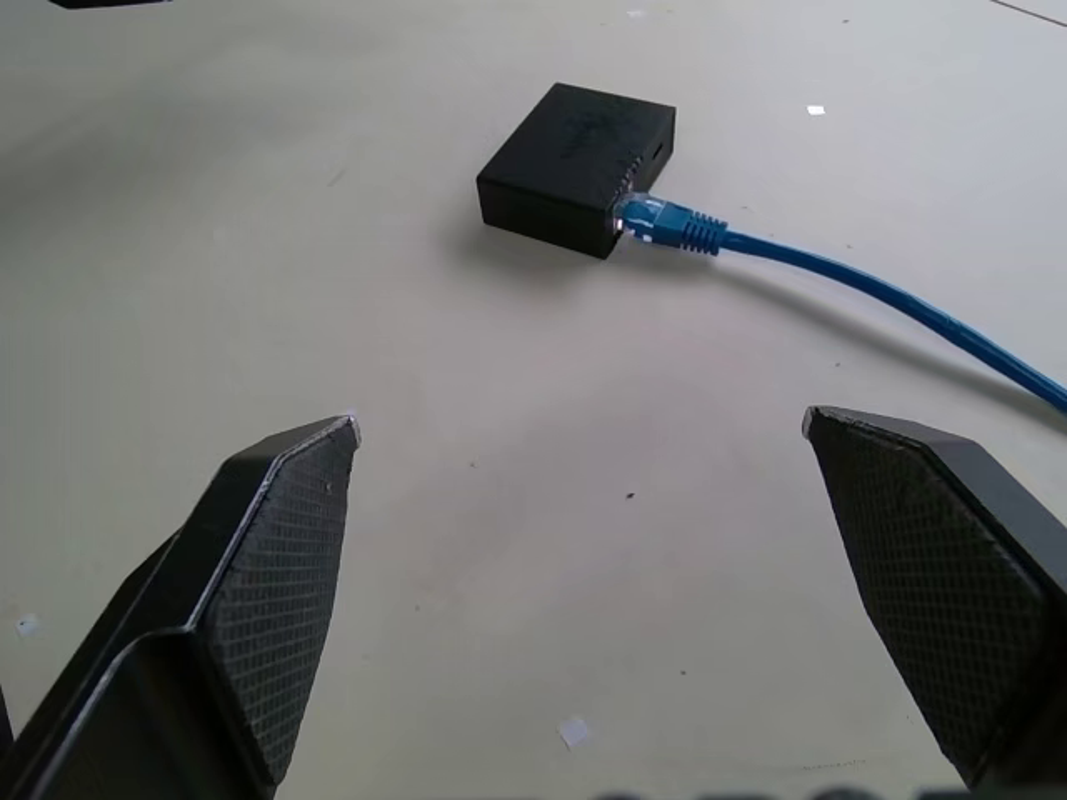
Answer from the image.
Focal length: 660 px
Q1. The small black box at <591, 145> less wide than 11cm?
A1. Yep

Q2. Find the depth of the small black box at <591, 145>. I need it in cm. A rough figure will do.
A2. The small black box at <591, 145> appears at a camera distance of 22cm.

